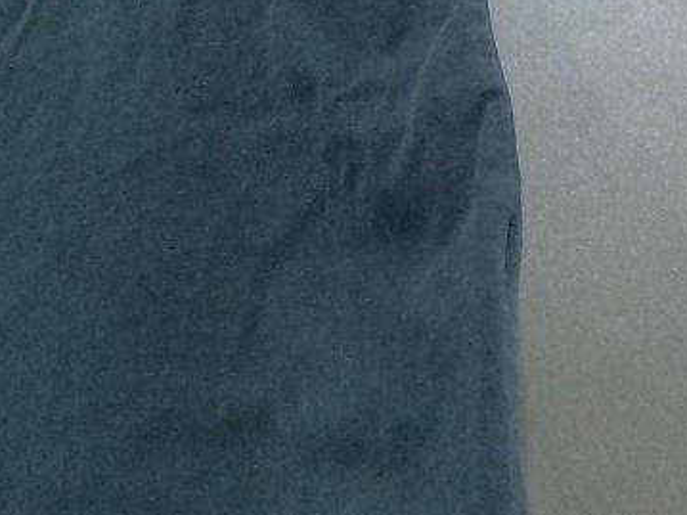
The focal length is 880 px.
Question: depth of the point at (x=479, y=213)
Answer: 25.8 centimeters

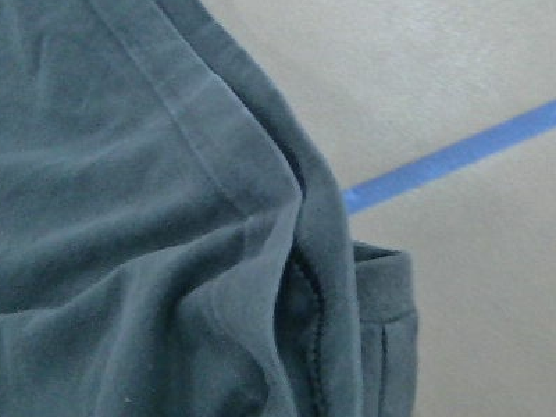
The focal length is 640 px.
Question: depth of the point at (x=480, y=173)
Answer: 23.2 centimeters

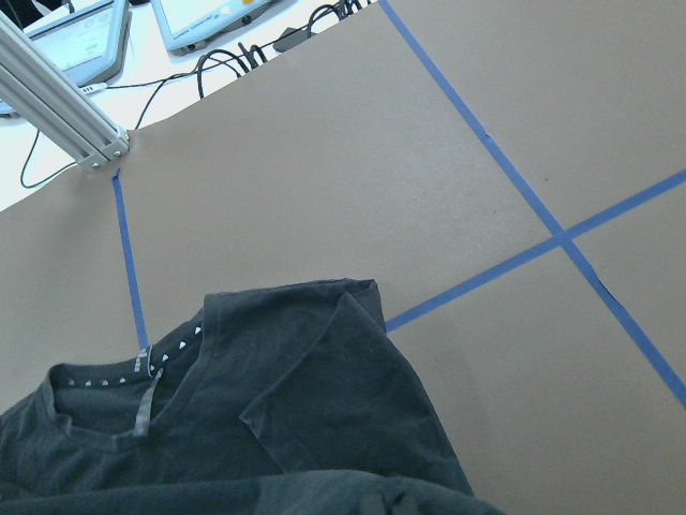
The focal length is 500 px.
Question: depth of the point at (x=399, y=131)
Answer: 52.6 centimeters

